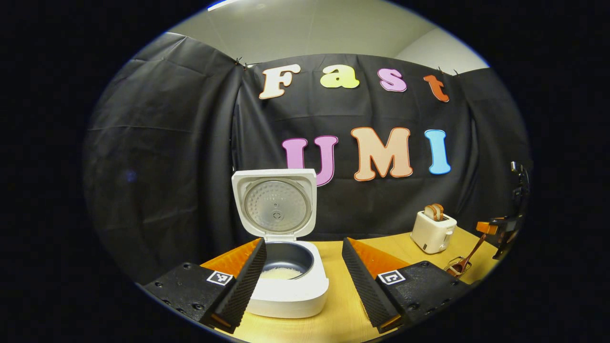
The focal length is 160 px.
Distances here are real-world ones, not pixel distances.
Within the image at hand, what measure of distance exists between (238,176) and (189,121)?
18.11 inches

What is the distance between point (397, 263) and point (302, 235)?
35.6cm

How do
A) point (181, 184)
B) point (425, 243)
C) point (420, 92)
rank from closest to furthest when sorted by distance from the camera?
point (425, 243)
point (181, 184)
point (420, 92)

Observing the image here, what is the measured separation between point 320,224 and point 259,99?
0.937 meters

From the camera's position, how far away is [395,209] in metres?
0.704

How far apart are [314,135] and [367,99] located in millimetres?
384

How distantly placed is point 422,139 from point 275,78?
3.333 ft

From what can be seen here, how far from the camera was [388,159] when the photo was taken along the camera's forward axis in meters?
0.691

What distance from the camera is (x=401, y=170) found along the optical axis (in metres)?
0.686

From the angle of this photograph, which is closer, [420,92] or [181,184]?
[181,184]

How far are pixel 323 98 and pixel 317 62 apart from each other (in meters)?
0.371

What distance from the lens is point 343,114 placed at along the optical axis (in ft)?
2.392

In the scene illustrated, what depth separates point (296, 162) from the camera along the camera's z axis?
0.817 m

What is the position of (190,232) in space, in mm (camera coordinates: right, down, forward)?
(-492, 285, 465)

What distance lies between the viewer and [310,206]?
0.390 m

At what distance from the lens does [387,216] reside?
0.715 m

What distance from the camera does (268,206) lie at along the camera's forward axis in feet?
1.316

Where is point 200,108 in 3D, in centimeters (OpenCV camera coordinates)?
(-51.6, -36.2, 55.5)

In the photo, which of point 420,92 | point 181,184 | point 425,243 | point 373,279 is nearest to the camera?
point 373,279

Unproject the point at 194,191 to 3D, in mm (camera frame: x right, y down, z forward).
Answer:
(-490, 91, 536)

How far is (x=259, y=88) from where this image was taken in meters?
0.840

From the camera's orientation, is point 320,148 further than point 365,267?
Yes

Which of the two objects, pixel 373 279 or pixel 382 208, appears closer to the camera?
pixel 373 279
